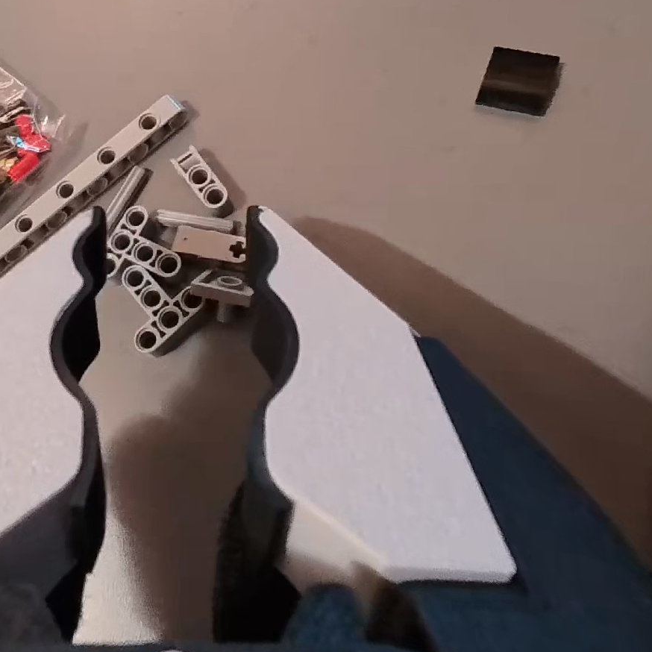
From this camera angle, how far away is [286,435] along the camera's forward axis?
8.0 centimetres

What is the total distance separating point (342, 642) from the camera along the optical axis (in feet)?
0.198

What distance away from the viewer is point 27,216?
162mm

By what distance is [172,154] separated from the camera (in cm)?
17.3

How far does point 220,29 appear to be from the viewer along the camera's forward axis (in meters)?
0.183

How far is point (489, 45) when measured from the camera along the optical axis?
17.8 centimetres

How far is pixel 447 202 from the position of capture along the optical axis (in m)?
0.168

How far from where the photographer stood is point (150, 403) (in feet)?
0.514

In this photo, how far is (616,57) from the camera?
17.6 centimetres
